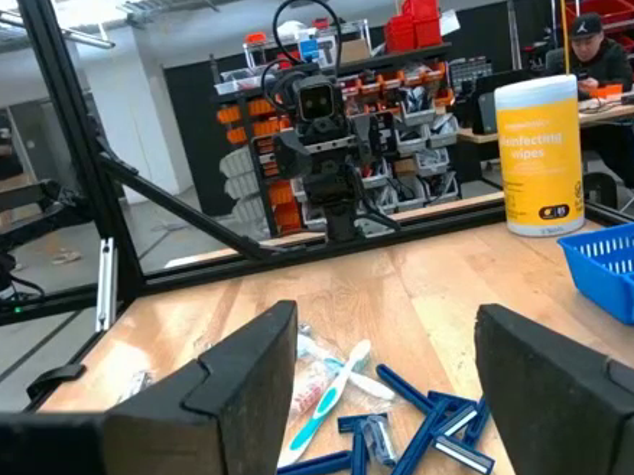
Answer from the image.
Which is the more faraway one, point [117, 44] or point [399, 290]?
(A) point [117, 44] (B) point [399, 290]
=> A
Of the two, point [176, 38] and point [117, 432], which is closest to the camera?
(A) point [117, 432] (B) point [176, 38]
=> A
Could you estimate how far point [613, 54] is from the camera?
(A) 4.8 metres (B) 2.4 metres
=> B
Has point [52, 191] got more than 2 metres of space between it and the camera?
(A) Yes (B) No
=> B
